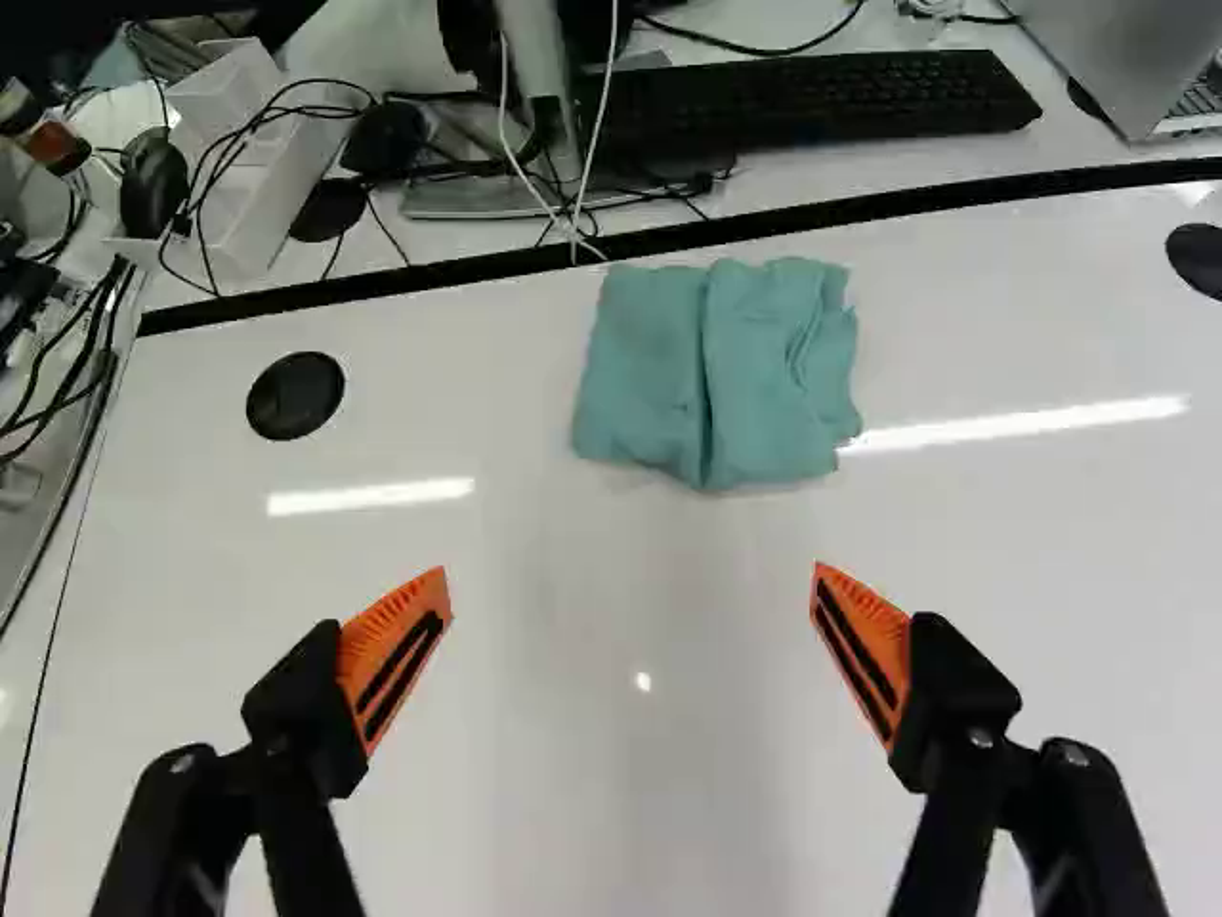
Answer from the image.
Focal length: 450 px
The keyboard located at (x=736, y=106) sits 0.434 m from the camera.
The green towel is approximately 0.214 m in width.
